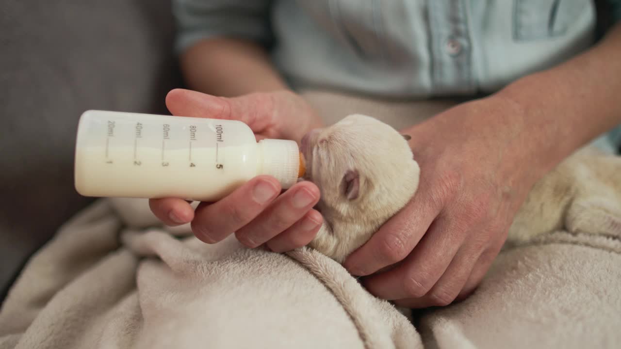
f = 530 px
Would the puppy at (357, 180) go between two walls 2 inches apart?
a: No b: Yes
a
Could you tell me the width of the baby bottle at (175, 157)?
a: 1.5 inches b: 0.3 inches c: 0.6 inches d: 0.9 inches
a
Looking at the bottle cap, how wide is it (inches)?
1.0 inches.
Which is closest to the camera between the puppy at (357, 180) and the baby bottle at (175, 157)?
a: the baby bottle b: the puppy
a
